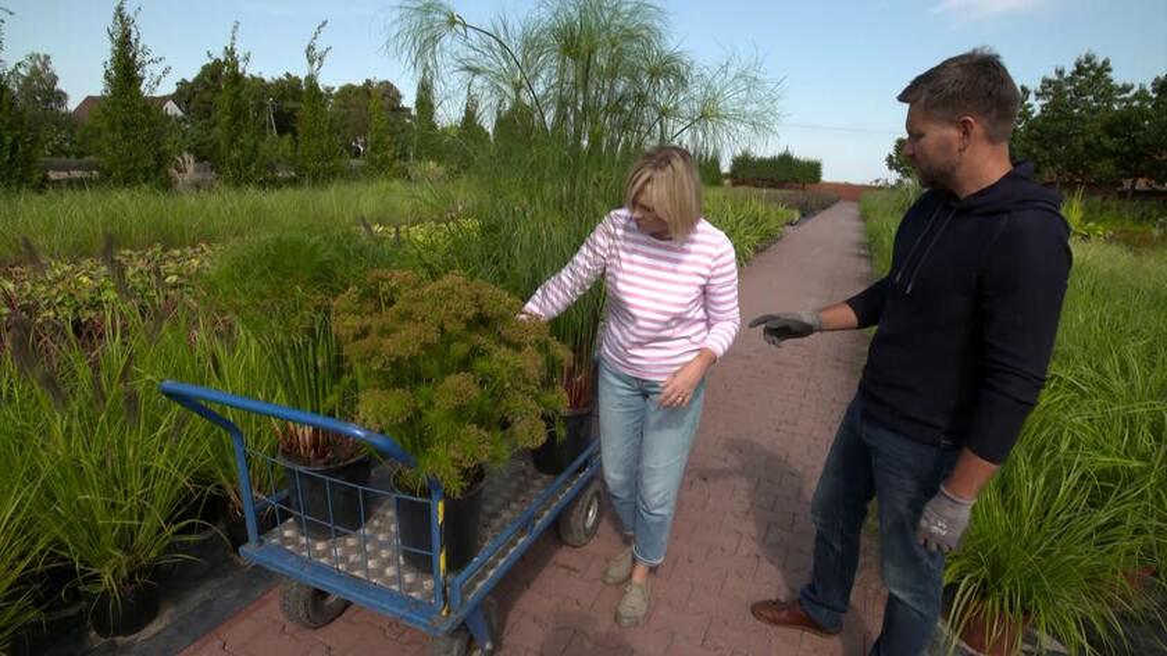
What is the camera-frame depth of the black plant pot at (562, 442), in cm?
262.1
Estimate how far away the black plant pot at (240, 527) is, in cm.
260.0
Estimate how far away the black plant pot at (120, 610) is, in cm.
213.9
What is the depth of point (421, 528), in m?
1.918
